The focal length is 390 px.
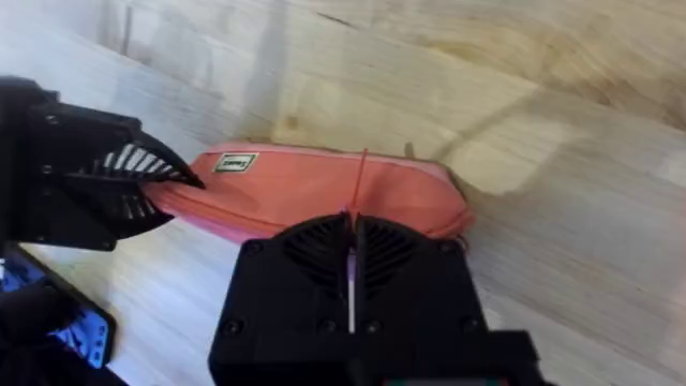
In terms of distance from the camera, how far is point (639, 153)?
0.229m

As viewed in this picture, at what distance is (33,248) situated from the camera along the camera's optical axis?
1.647 ft

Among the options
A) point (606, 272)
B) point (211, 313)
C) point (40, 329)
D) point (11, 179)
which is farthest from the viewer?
point (40, 329)

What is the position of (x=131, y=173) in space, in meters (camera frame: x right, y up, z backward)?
(-0.146, 0.010, -0.265)

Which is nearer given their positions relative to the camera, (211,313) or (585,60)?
(585,60)

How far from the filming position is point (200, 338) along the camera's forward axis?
0.402 metres

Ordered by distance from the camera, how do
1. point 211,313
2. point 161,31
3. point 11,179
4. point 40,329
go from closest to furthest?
point 11,179
point 161,31
point 211,313
point 40,329

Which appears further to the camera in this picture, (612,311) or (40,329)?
(40,329)

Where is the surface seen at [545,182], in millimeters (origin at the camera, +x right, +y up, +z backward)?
(127, 3, -252)

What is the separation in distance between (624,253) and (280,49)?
280 mm

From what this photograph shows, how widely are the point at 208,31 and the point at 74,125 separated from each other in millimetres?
152

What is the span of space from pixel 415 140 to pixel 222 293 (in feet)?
0.783

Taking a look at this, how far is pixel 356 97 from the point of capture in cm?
29.5

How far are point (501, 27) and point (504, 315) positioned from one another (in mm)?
194

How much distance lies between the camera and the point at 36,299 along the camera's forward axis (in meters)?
0.455

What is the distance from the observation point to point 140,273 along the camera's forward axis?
1.393 feet

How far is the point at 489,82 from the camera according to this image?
0.256m

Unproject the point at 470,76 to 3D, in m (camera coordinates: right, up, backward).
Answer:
(0.081, 0.073, -0.260)

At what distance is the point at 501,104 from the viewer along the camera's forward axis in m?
0.255

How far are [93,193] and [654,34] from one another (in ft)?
1.145

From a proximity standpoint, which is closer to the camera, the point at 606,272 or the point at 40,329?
the point at 606,272

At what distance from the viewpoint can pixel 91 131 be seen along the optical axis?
0.236 meters

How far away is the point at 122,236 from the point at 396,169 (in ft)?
0.620
